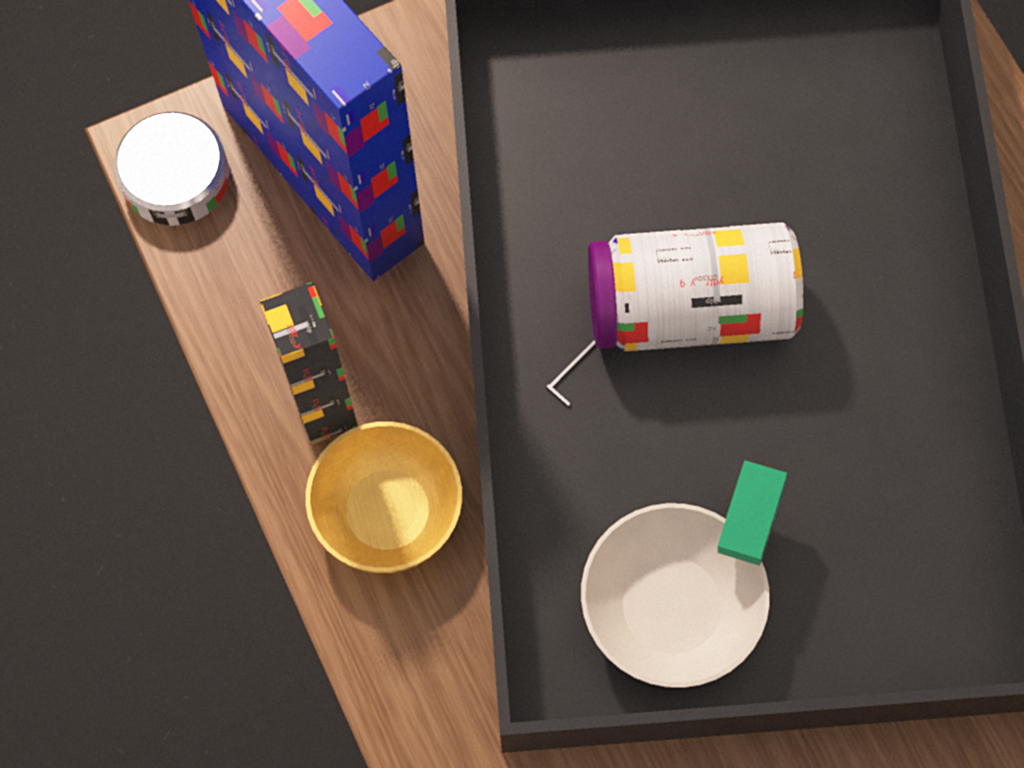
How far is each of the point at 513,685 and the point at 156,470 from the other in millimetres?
1014

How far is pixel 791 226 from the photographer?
5.014ft

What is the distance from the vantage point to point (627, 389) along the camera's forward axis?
1.485 m

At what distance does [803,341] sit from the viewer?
4.909 feet

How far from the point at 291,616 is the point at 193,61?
73.3cm

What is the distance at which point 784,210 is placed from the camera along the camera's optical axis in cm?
153.3

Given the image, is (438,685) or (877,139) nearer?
(438,685)

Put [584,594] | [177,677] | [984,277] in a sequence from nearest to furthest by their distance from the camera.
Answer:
[584,594] → [984,277] → [177,677]

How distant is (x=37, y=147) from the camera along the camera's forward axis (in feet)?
8.106

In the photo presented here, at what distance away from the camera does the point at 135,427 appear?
234.5 cm

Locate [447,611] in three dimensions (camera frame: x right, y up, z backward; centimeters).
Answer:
(-4.7, -16.5, -143.3)

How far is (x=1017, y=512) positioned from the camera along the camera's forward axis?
145.0 cm

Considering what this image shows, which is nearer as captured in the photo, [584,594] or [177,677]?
[584,594]

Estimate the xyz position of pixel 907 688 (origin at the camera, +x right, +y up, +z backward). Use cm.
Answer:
(28.1, -21.6, -140.7)

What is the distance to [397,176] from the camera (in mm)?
1395

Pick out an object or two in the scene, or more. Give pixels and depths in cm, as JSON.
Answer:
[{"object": "hex key", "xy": [566, 371], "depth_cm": 148.7}, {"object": "box", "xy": [322, 115], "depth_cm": 130.0}]

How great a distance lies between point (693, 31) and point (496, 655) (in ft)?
1.799

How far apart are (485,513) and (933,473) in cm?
34.0
